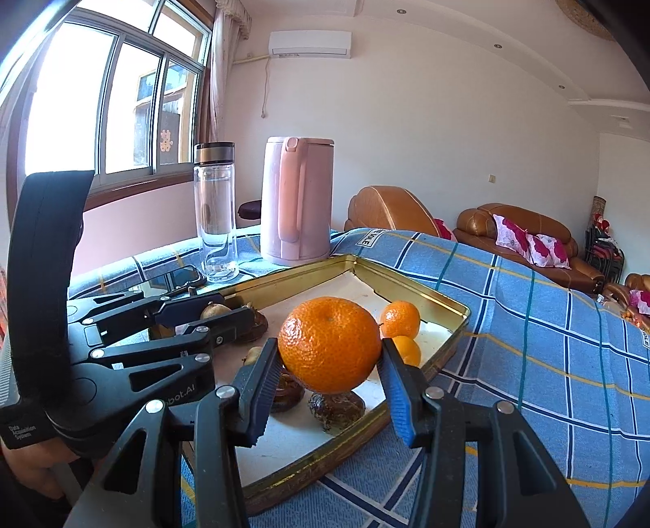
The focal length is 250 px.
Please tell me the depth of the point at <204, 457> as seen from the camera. ~4 centimetres
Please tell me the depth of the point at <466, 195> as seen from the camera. ~229 centimetres
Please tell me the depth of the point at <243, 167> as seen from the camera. ~224 centimetres
